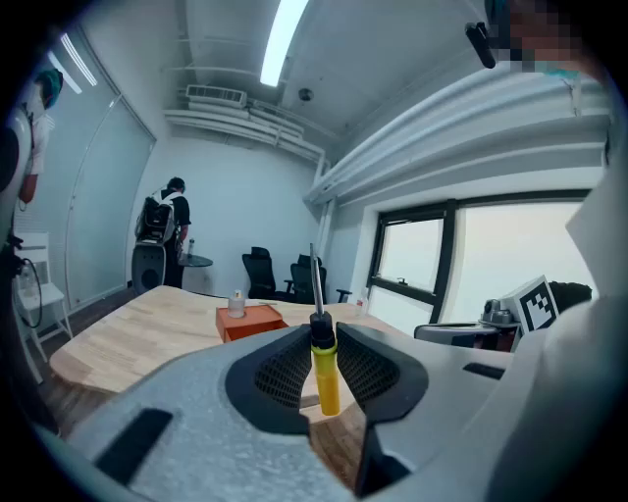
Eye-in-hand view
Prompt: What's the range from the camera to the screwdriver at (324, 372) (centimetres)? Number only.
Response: 9.3

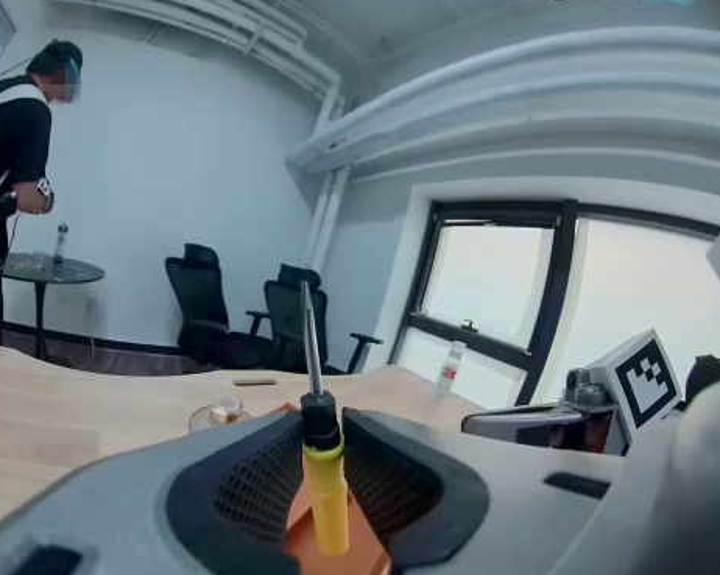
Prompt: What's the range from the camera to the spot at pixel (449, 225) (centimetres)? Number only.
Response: 163.3

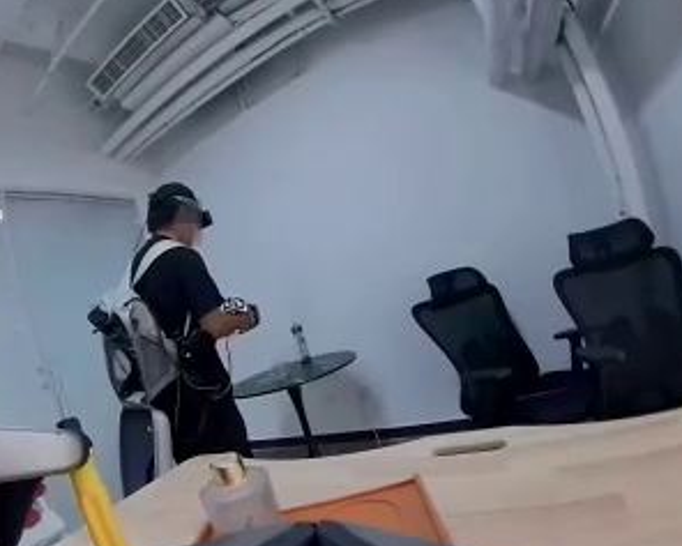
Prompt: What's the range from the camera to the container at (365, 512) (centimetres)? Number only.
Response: 28.3

